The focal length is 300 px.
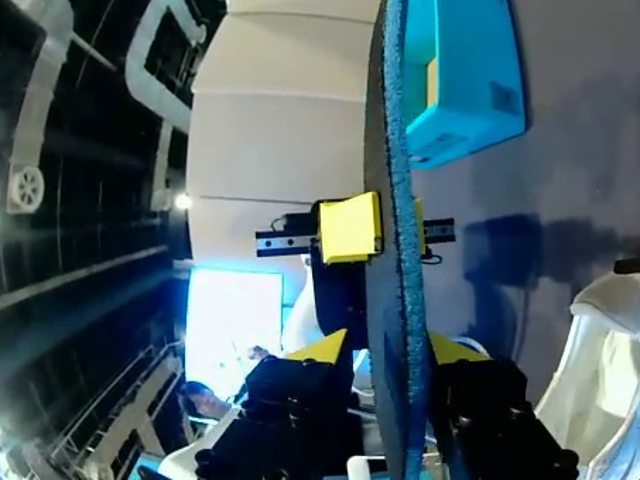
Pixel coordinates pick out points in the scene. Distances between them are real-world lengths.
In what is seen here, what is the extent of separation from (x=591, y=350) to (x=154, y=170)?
5642mm

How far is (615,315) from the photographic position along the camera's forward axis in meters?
0.100

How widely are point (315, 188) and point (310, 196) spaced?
0.066 metres

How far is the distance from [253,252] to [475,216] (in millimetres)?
1762

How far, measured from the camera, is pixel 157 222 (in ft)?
16.077

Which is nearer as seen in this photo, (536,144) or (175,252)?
(536,144)

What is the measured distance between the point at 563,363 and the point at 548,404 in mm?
36

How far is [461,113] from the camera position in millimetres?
309

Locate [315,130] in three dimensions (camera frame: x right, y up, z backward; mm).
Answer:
(-45, 665, -1745)

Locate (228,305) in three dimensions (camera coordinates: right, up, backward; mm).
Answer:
(-613, -424, -1857)

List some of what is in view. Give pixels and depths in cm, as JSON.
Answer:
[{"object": "teal box", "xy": [459, 61], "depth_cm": 29.6}, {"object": "insole", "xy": [396, 158], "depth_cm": 7.4}]

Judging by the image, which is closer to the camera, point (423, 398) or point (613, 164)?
point (423, 398)

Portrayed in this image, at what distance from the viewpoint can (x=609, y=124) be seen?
0.170 metres

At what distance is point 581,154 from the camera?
0.216 meters

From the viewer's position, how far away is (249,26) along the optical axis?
172.6 cm

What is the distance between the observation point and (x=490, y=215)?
0.405m

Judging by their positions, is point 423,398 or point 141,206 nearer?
point 423,398

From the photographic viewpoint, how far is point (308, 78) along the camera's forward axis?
166.8cm
